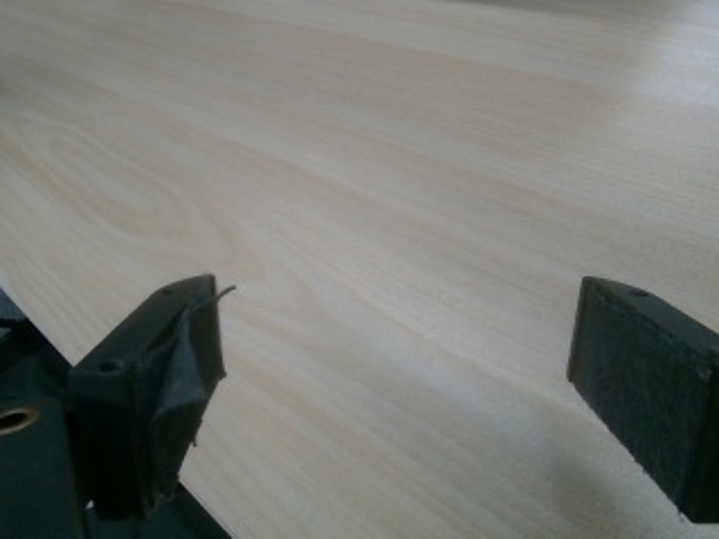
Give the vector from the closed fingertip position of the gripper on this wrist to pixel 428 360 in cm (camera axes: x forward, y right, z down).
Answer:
(3.3, 1.4, 2.1)

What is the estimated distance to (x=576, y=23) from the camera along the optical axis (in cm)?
20.5

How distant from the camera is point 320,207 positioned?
19.0 cm

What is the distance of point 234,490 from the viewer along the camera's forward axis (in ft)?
0.462

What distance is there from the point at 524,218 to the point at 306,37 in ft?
0.537

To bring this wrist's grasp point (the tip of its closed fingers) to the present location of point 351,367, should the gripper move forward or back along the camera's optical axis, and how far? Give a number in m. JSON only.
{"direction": "forward", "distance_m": 0.039}

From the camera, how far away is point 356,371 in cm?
15.0

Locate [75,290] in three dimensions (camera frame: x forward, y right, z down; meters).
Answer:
(0.204, -0.121, 0.009)

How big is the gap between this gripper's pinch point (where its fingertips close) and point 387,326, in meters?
0.044

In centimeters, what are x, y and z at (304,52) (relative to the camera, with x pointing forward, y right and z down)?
(24.8, -2.8, -11.1)

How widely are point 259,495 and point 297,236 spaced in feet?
0.296

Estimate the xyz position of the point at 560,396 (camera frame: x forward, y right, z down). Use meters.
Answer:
(0.131, 0.053, 0.034)

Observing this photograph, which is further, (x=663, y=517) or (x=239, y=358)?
(x=239, y=358)

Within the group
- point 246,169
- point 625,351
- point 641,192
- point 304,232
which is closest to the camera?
point 625,351

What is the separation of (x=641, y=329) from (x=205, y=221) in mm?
169

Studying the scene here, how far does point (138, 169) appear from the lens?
0.775ft

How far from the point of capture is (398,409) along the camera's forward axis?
14.1 centimetres

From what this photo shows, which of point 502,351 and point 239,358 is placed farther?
point 239,358

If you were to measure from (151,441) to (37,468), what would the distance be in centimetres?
1.5

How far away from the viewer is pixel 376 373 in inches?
5.83

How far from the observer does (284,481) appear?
0.139m

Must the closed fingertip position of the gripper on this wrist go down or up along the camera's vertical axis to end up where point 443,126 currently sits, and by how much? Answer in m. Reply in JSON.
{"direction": "up", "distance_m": 0.063}

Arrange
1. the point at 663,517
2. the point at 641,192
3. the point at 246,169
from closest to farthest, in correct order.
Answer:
the point at 663,517, the point at 641,192, the point at 246,169

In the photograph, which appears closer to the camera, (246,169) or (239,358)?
(239,358)

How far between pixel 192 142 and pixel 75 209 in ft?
0.215

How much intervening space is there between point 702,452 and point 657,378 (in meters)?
0.012

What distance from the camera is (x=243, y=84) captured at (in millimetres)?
249
